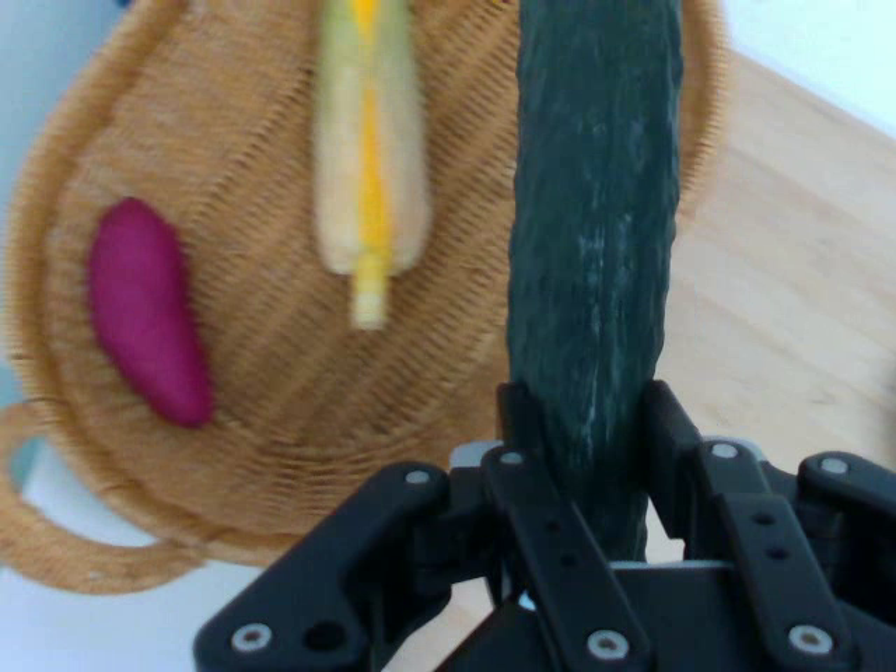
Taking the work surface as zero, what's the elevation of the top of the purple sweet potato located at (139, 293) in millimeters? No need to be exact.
Its top is 53mm up.

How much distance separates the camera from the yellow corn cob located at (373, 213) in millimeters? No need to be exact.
Somewhere near 385mm.

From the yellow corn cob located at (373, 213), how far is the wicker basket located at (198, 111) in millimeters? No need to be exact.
Approximately 127mm.

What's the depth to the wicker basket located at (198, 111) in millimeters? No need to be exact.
It's about 443mm away.

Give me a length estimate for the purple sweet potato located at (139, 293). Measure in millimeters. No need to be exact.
Estimated 108mm.

